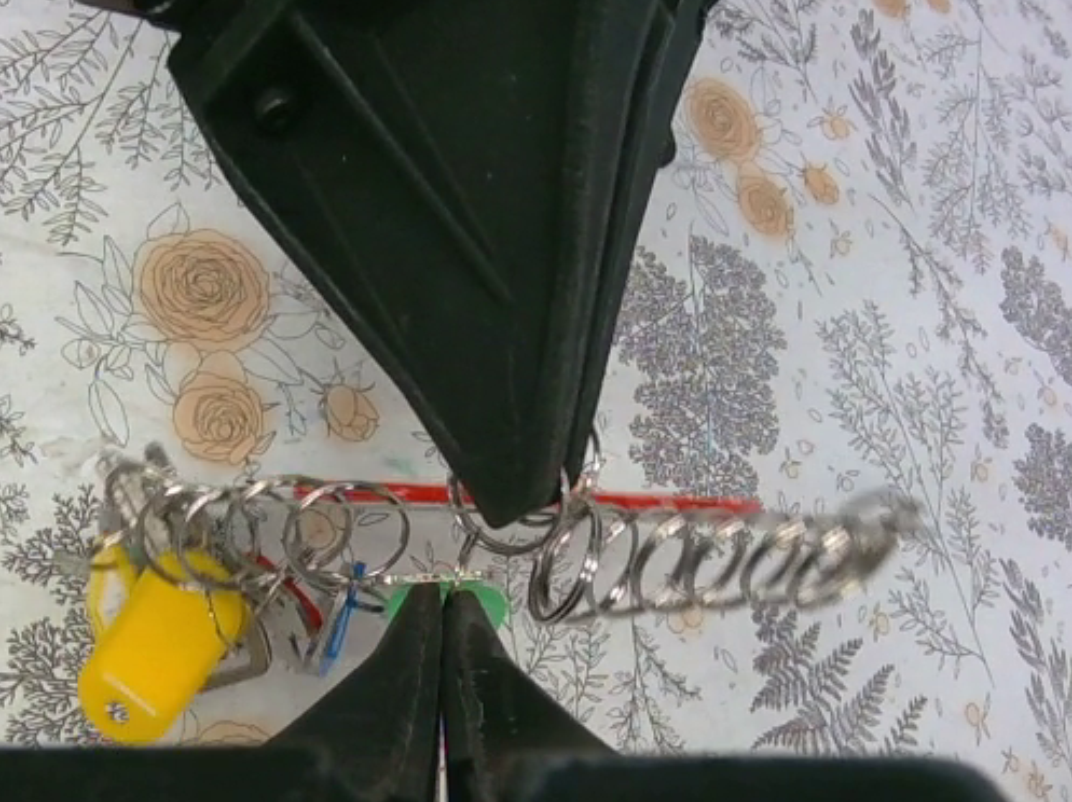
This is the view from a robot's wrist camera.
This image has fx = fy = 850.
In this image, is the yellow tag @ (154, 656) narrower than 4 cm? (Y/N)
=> Y
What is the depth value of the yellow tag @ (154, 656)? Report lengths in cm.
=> 20 cm
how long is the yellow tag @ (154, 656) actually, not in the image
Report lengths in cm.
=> 4 cm
